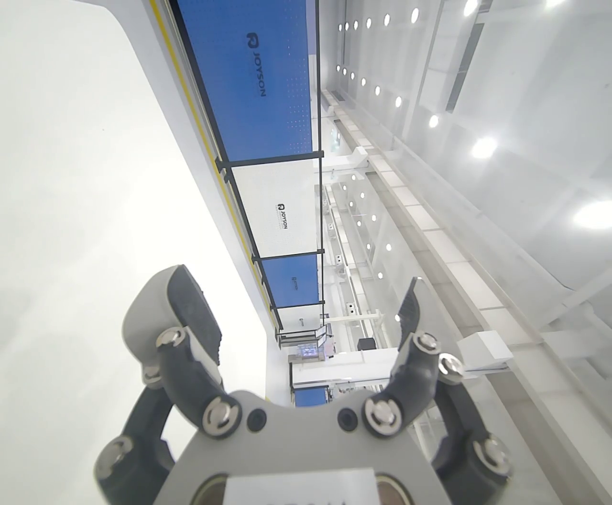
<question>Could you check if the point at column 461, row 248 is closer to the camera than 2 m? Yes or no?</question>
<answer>No.</answer>
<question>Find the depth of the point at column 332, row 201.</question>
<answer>7.1 m.</answer>
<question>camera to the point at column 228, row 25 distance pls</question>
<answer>1.6 m.</answer>
